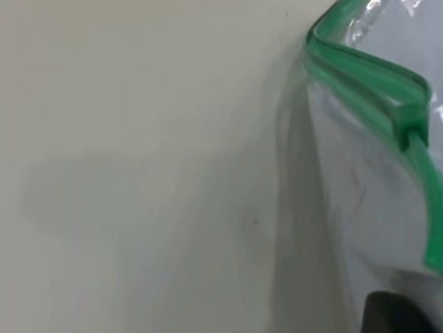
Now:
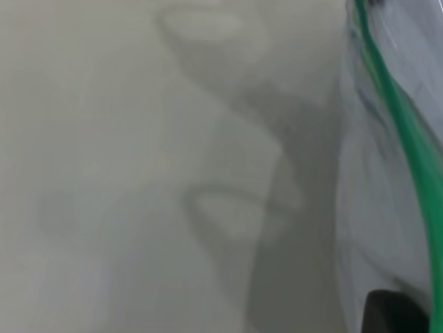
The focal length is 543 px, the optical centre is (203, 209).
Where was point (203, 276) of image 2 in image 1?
[157, 128]
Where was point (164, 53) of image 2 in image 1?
out of view
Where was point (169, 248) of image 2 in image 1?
[123, 100]
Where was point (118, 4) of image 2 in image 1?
out of view
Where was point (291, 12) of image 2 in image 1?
out of view
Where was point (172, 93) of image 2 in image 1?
out of view
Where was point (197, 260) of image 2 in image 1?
[153, 113]
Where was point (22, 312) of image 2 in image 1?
out of view
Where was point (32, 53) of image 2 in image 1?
out of view
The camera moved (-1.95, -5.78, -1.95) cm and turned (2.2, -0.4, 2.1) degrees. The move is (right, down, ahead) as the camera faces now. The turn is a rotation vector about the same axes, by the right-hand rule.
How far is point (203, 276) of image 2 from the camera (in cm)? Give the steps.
Same point in image 1: (157, 128)
Lens distortion: small
Corrected for the turn = (157, 128) rotated by (-2.2, 0.4, -2.1) degrees = (158, 151)
Disparity in y = 151 − 276 = -125 px
Pixels from centre = 151 − 209 = -58 px
Depth = (focal length × move down − pixels from centre × move ahead) / disparity = (543 × (-5.78) − (-58) × (-1.95)) / (-125) = (-3138.54 − 113.1) / (-125) = -3251.64 / (-125) = 26.0 cm
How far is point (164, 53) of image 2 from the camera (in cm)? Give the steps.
Same point in image 1: out of view, so can't triangulate
Depth by eye ≈ 34.5 cm
